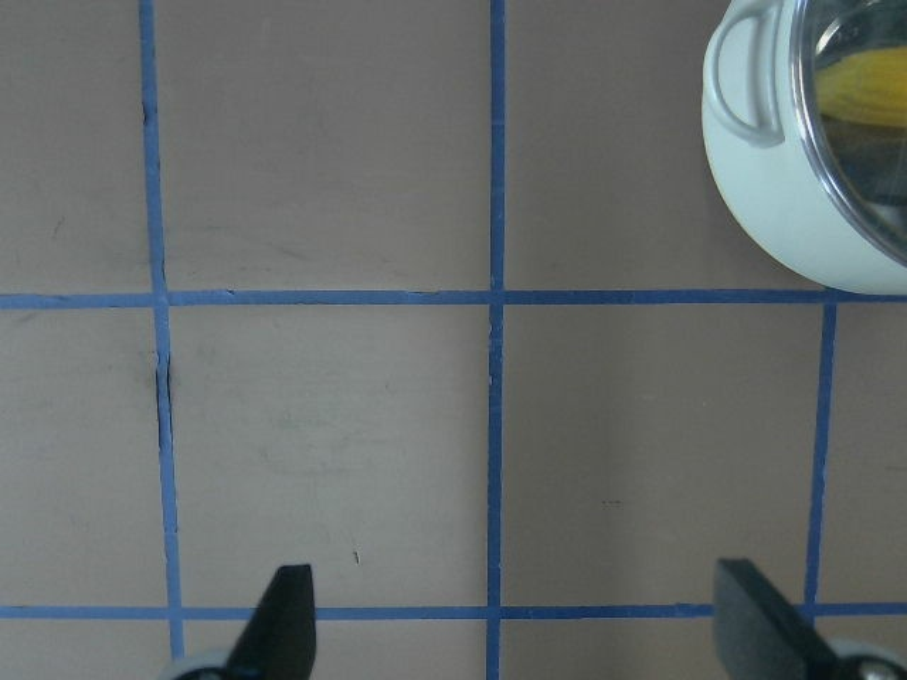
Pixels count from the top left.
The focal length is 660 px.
The end effector points straight at the lid at (848, 50) after shifting 0.224 meters to the right and 0.209 meters up.
The side offset from the fingertips to the pot at (804, 77) works out to 0.158 meters to the right.
The arm's lateral step to align the jaws with the yellow corn at (860, 88) is 0.216 meters to the right.
From the wrist cam's viewpoint, getting the tool on the yellow corn at (860, 88) means going up.
The distance from the camera to the yellow corn at (860, 88) is 0.370 meters.
In the gripper's forward direction, the gap from the tips to the pot at (804, 77) measures 0.178 meters.
